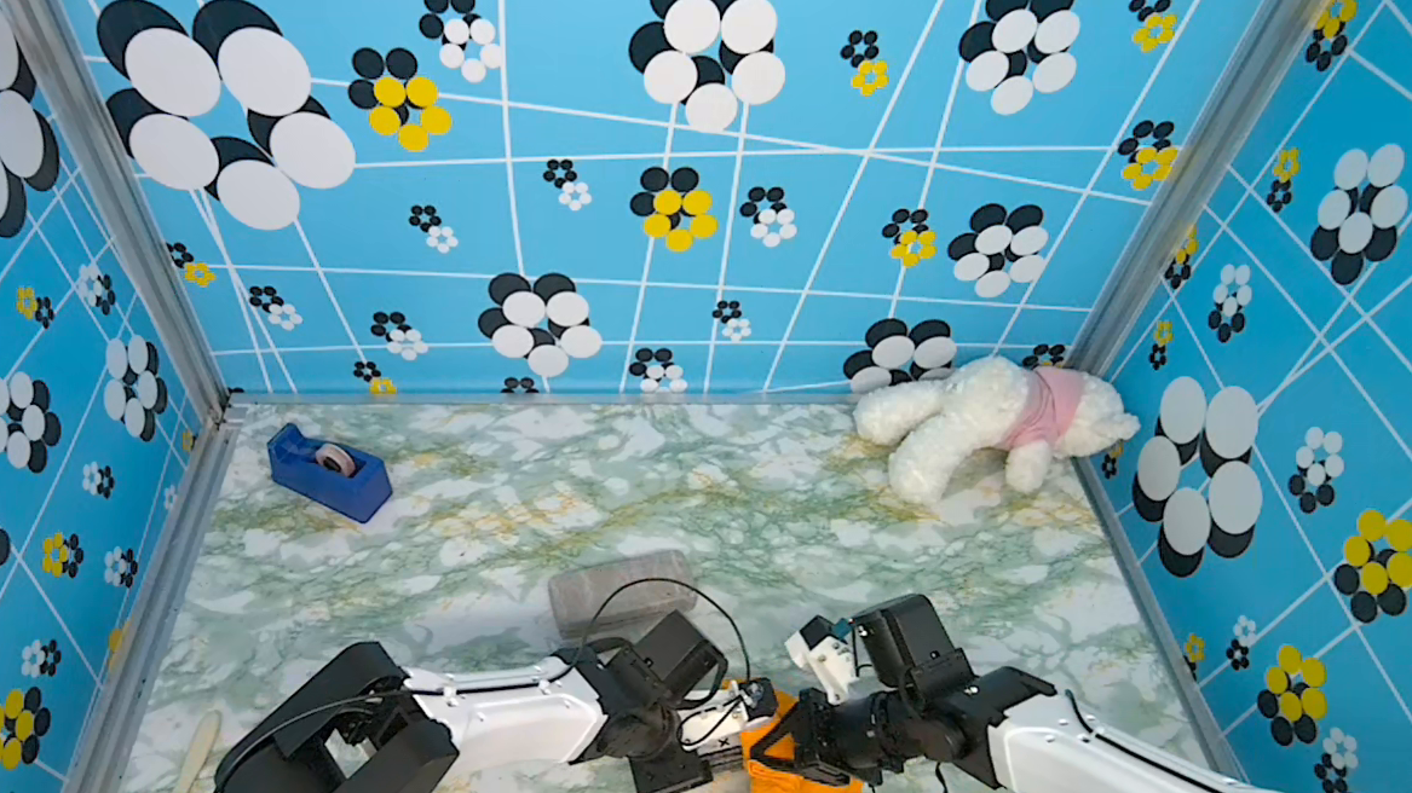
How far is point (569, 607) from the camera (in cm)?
98.4
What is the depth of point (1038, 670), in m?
0.97
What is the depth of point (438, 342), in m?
1.19
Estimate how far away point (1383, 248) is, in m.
0.77
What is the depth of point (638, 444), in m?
1.19
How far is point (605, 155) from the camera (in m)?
1.01
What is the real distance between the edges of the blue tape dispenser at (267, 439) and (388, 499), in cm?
16.5
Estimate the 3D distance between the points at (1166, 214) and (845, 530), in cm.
50.5
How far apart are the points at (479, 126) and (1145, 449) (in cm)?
87.5
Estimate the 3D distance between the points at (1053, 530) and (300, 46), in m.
1.01
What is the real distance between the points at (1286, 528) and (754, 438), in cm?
57.0
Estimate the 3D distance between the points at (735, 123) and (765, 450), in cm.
41.0
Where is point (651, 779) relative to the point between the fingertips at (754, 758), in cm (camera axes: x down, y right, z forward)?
0.8, -10.0, -3.4
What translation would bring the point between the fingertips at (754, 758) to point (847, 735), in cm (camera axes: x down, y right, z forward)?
-4.8, 6.2, -9.0
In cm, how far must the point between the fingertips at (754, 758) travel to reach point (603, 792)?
15.7
